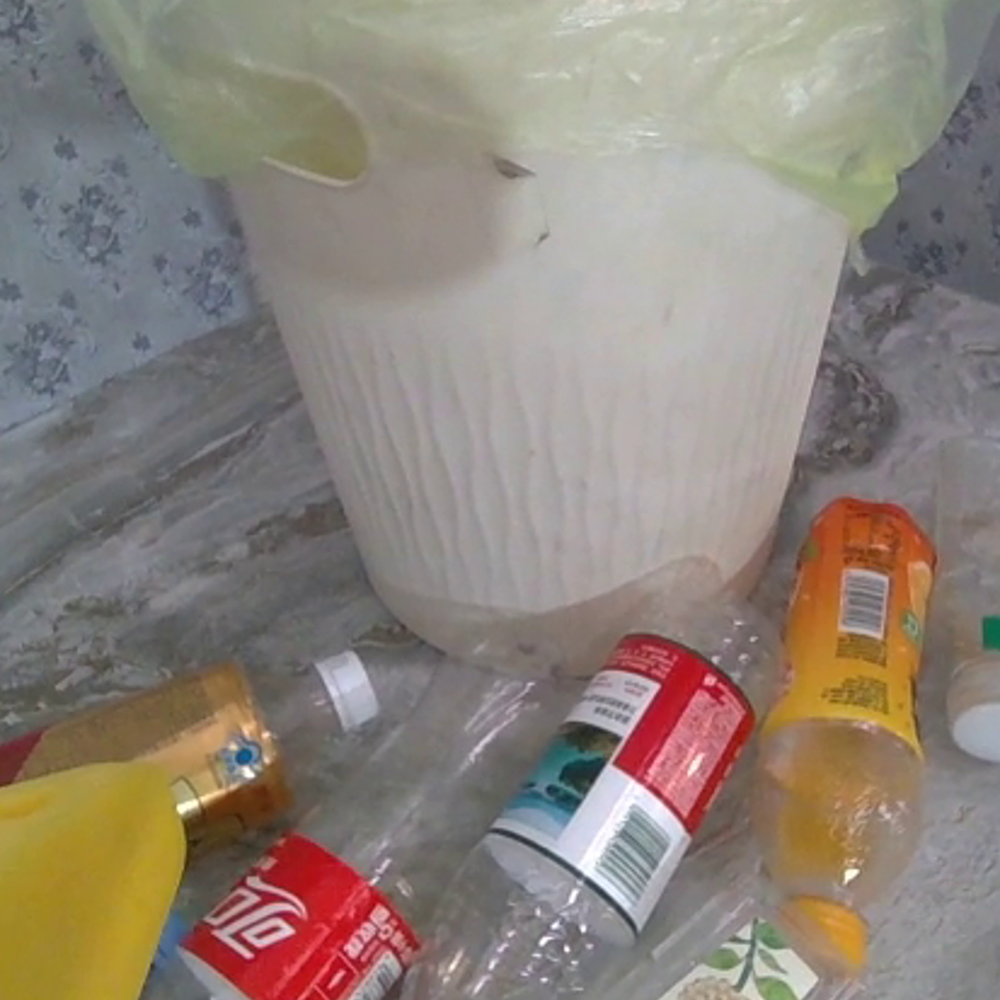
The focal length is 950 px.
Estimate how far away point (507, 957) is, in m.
0.296
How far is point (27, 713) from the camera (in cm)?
41.8
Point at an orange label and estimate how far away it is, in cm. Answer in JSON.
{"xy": [863, 567], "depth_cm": 40.6}
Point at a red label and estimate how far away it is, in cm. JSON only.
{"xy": [303, 938], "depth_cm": 28.9}
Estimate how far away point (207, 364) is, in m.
0.621
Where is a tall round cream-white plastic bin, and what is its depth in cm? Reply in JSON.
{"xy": [553, 349], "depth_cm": 30.0}
